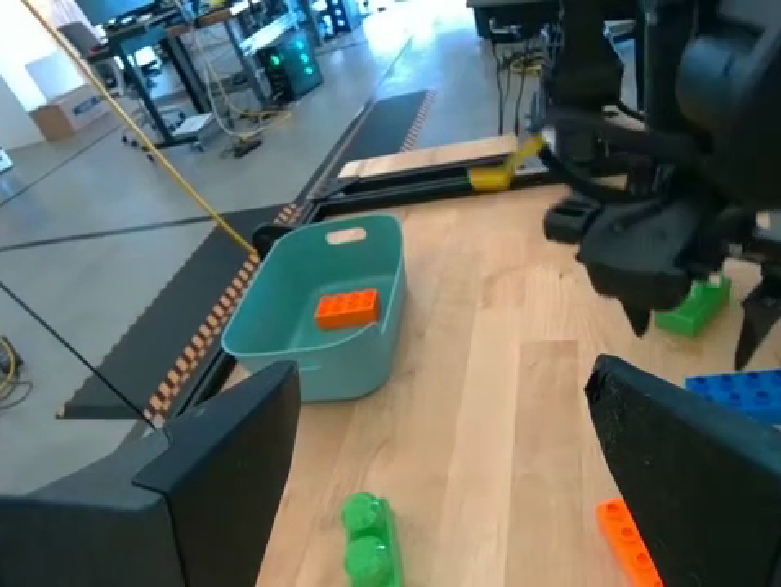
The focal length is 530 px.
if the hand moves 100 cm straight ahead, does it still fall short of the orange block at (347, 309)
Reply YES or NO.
NO
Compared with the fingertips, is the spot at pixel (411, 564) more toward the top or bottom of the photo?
The spot at pixel (411, 564) is nearer the bottom of the photo than the fingertips.
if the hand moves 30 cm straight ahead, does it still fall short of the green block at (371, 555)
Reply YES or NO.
NO
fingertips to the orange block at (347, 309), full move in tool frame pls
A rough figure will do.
It's 6 cm left, 14 cm down and 42 cm forward.
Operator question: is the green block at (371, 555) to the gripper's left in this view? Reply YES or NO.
YES
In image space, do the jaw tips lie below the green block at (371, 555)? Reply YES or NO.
NO.
